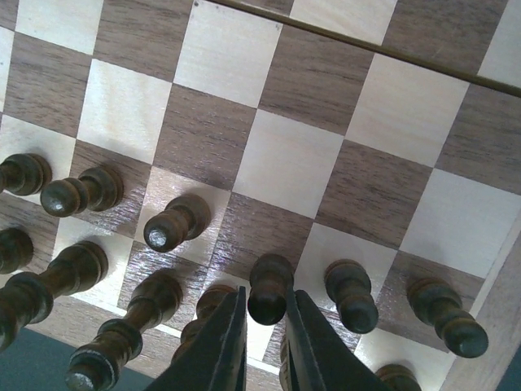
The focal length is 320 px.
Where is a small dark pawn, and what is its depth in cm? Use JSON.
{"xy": [96, 191], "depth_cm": 10.5}
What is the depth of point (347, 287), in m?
0.096
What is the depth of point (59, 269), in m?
0.106
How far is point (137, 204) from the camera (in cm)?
11.8
